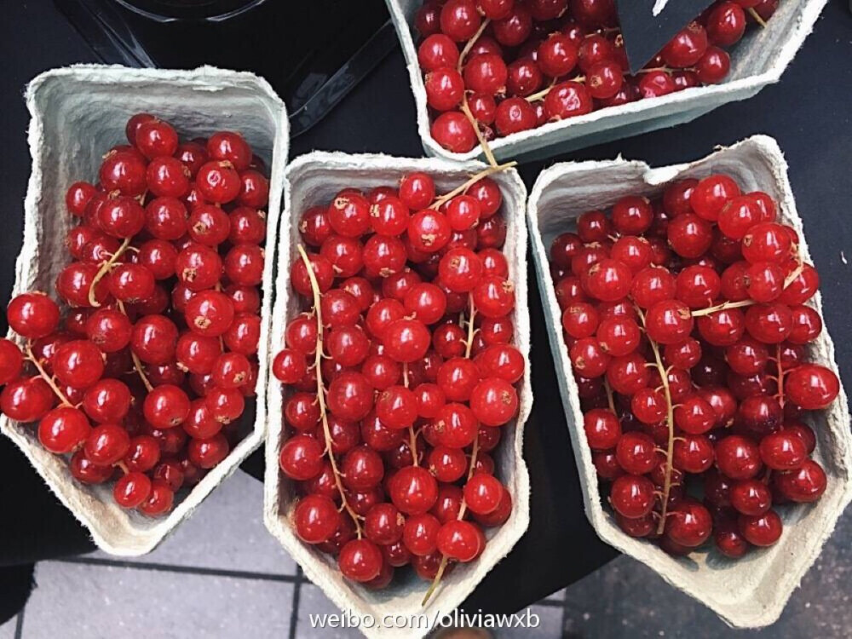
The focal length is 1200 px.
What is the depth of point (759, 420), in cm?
38.3
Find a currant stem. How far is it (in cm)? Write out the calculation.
Pixel: (471, 467)
Endpoints: (423, 605), (471, 296)
Size in pixels = √((471 − 423)² + (605 − 296)²) = 313 px
Physical size ≈ 10.0 cm
Depth = focal length × physical size ÷ size in pixels = 1200 × 10.0 ÷ 313 = 38.3 cm
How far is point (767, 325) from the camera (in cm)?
37.5
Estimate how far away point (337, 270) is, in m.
0.393
